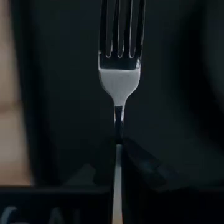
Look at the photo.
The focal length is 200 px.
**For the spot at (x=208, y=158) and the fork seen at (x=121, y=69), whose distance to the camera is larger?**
the spot at (x=208, y=158)

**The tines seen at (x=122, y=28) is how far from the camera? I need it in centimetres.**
10.9 centimetres

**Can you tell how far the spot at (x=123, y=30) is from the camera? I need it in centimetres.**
10.9 centimetres

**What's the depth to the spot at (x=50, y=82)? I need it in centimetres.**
18.7 centimetres

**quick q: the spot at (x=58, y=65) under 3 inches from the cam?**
nope

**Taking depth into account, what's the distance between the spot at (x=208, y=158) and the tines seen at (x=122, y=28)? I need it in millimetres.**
164 millimetres

